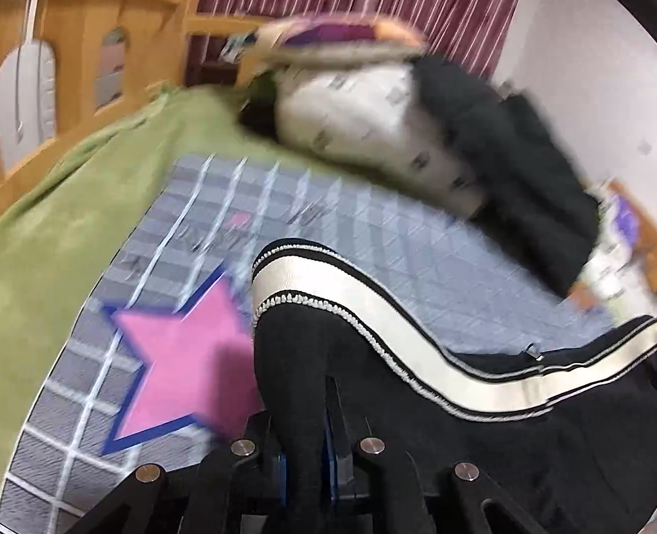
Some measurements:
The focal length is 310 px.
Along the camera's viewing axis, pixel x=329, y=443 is 3 inches out.
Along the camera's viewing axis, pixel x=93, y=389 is 6 inches out.
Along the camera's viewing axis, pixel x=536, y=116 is 19 inches out.
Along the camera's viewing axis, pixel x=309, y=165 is 21 inches out.
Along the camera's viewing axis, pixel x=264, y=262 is 6 inches out.
